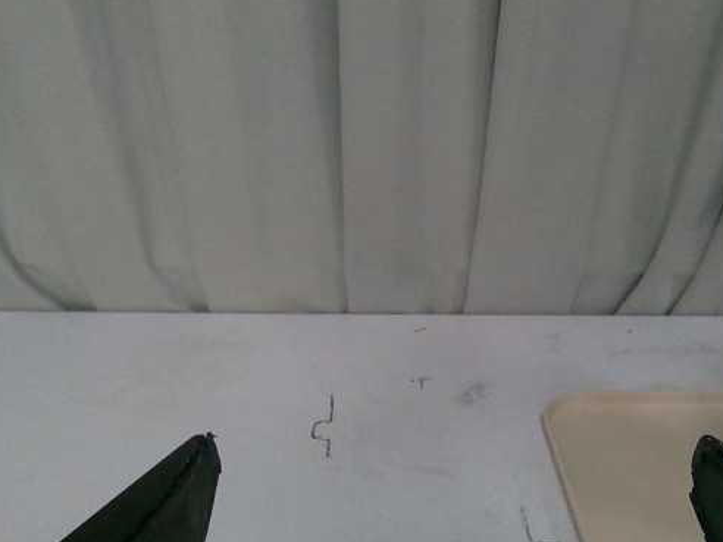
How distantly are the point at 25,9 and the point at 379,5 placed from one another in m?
0.26

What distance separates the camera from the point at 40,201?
549 mm

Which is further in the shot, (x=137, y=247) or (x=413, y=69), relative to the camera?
(x=137, y=247)

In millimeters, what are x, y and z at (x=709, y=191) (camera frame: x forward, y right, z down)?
(508, 309, -71)

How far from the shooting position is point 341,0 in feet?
1.42

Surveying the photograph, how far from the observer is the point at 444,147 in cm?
49.3

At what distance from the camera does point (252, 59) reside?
464mm

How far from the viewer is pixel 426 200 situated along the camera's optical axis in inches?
20.55

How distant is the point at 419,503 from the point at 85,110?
0.40 metres

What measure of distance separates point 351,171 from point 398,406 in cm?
20.3

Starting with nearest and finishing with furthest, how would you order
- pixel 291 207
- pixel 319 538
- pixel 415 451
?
1. pixel 319 538
2. pixel 415 451
3. pixel 291 207

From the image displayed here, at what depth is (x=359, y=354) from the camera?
1.809 feet

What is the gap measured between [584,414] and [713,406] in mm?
113

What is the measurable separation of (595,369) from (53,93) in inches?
20.28

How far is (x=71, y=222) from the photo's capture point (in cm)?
55.1

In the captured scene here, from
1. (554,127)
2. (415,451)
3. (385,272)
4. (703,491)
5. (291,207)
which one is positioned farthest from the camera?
(385,272)

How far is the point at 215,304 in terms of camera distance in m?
0.61

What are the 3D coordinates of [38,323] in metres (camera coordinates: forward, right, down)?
(0.611, -0.329, 0.055)

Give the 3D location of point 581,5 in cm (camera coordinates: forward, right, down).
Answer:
(42.7, 16.0, -19.3)

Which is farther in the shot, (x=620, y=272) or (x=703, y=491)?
(x=620, y=272)

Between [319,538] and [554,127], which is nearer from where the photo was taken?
[319,538]

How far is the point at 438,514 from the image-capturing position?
1.260 ft

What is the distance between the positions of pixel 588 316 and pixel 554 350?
83 mm
